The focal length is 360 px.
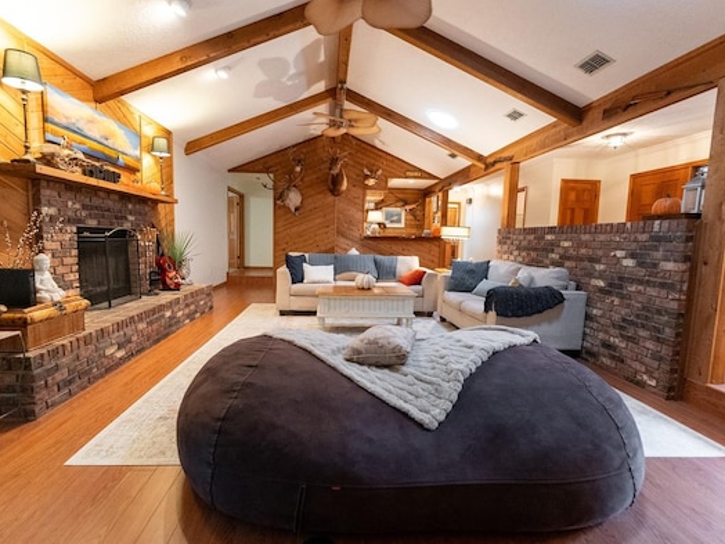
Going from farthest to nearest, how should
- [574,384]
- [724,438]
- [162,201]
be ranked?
[162,201]
[724,438]
[574,384]

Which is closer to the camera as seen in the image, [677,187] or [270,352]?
[270,352]

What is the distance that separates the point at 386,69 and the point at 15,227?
4.21 metres

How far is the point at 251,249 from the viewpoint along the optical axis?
9.71 metres

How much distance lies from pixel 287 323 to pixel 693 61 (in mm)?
4278

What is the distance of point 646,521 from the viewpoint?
1453 mm

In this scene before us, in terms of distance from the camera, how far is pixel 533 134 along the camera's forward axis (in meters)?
4.55

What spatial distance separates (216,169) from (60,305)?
544 cm

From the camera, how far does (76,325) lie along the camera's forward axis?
246cm

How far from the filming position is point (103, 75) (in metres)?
3.37

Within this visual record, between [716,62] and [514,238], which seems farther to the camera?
[514,238]

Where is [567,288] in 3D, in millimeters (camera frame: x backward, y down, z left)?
(-3670, 170, -2055)

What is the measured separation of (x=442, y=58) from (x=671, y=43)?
1.85 m

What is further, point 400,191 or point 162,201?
point 400,191

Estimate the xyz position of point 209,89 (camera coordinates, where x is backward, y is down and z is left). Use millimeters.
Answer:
(-4312, -2212, 1862)

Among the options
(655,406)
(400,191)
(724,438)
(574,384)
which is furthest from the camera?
(400,191)

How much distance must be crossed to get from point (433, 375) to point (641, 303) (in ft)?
7.51

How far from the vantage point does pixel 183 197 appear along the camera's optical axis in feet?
18.4

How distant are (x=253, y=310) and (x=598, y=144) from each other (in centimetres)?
522

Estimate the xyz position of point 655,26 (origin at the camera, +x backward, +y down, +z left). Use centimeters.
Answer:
(-249, -165, -196)

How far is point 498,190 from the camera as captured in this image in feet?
23.9

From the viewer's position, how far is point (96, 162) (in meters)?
3.20

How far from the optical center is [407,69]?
14.6ft
